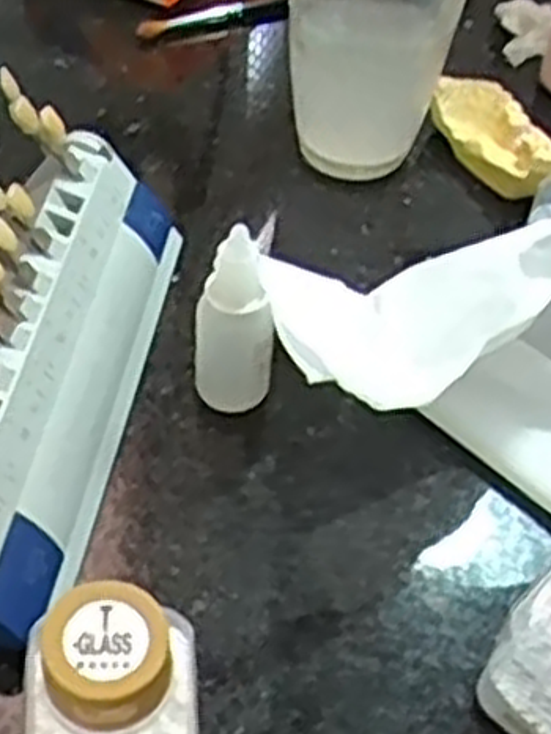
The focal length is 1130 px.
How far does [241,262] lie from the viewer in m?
0.336

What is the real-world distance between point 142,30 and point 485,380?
23.7 centimetres

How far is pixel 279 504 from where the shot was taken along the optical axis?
361 millimetres

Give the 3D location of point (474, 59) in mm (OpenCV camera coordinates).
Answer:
(90, -140, 518)

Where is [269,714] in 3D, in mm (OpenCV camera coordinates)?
(-2, 95, 316)

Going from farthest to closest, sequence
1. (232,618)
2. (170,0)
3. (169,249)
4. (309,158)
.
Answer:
(170,0)
(309,158)
(169,249)
(232,618)

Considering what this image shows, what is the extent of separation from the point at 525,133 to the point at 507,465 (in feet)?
0.487

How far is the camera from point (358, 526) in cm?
35.6

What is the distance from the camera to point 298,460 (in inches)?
14.58

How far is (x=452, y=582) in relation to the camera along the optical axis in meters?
0.346

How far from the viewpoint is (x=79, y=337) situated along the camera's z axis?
0.358 metres

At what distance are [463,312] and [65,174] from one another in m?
0.141

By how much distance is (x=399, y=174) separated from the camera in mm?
463

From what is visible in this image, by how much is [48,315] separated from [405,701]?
0.155m

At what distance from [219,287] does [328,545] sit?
0.086 metres

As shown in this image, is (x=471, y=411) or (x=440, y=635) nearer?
(x=440, y=635)

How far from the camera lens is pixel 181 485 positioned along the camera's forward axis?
0.361 meters

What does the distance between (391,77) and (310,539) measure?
17.6 centimetres

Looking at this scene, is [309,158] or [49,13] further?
[49,13]

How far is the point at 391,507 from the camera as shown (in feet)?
1.185

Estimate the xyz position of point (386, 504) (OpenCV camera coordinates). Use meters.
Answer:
(0.034, 0.043, 0.362)

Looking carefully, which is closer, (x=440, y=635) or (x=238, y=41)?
(x=440, y=635)

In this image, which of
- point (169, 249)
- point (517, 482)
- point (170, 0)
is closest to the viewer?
point (517, 482)
